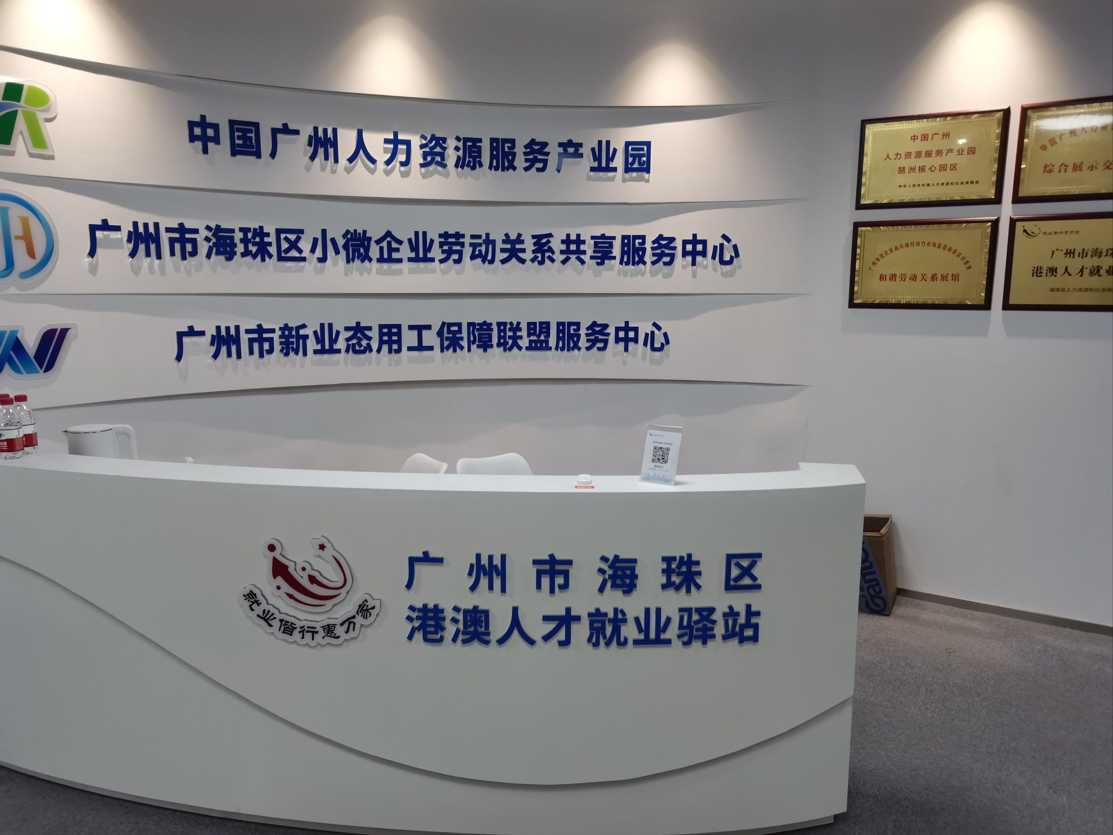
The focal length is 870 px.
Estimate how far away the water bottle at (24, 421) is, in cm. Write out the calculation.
Edges: (19, 394), (34, 453)
Physical span: about 18.2 cm
Span in the image = sqrt((34 - 19)^2 + (453 - 394)^2) = 61 px
Distance = focal length * physical span / span in the image = 870 * 18.2 / 61 = 259.6 cm
